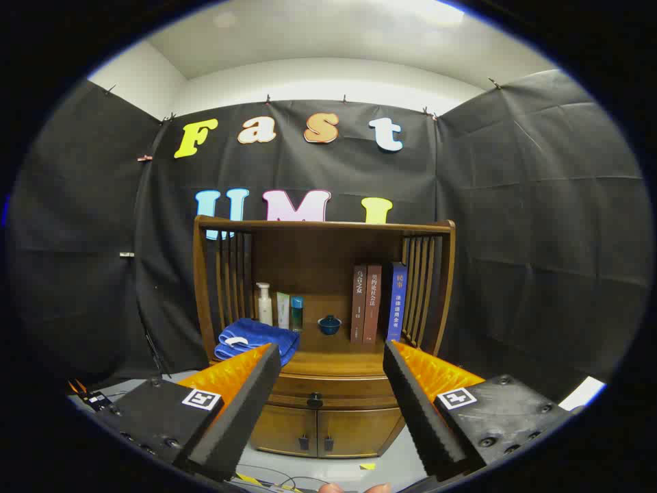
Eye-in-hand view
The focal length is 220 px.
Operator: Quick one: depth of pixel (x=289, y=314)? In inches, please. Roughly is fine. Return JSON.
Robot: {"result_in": 27}
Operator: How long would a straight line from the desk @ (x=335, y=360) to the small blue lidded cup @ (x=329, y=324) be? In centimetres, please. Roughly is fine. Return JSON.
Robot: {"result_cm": 17}
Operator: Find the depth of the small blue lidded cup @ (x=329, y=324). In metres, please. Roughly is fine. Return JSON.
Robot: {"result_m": 0.67}
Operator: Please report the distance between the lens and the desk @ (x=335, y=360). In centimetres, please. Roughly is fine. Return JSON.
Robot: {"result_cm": 51}
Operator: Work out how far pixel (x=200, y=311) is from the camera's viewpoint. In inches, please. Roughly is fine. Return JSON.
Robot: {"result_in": 17}
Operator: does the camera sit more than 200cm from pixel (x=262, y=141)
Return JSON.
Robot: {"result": false}
